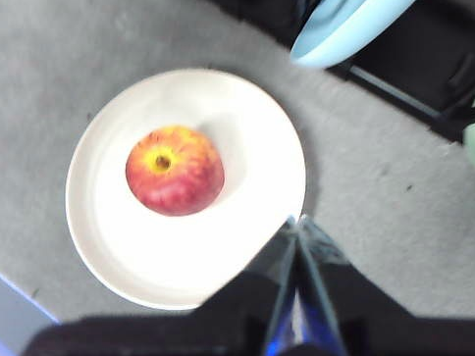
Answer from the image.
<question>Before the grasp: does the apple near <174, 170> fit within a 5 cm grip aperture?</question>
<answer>No</answer>
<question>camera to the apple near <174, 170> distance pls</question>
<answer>Looks like 323 mm.</answer>
